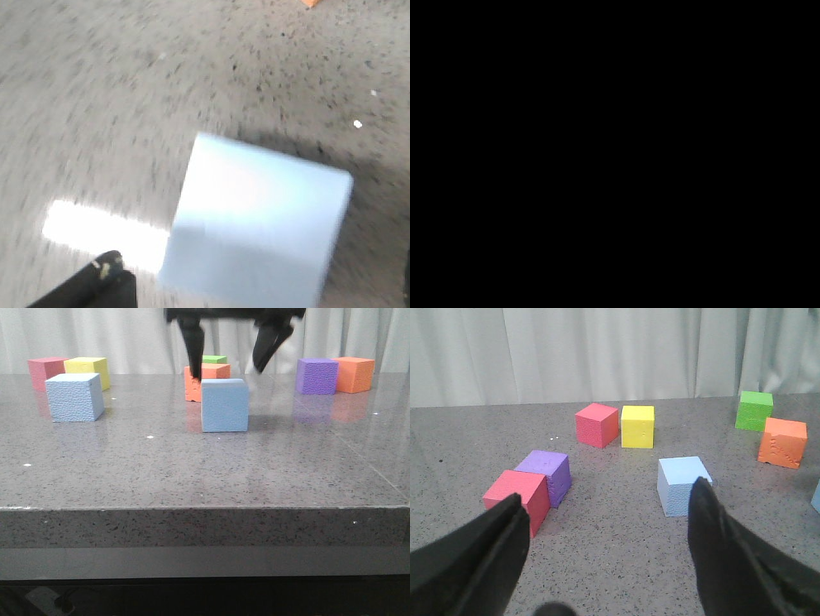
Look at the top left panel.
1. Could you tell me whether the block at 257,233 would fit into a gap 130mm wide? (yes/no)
yes
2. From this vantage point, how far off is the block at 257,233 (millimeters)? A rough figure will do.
approx. 145mm
